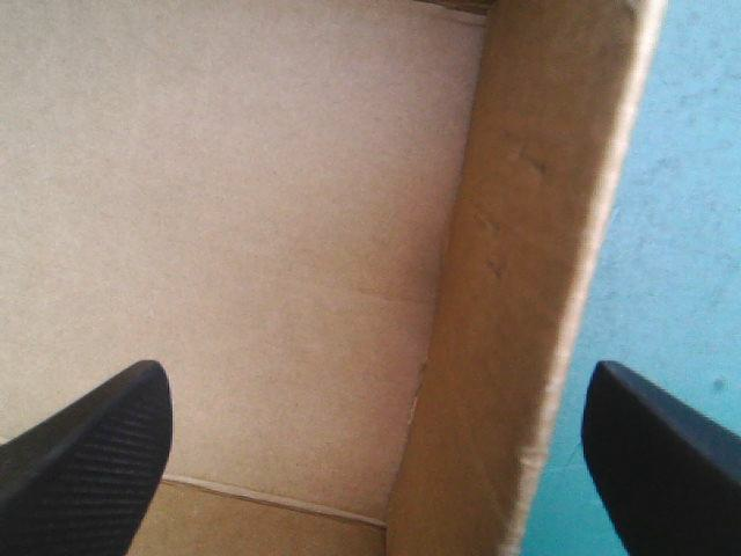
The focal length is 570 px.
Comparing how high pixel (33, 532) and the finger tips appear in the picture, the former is lower.
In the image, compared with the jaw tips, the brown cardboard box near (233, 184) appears higher.
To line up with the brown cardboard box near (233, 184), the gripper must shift left.
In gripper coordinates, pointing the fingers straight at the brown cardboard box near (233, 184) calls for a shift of 4.7 cm left and 2.6 cm up.
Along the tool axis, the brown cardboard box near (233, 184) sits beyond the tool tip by 8.5 cm.
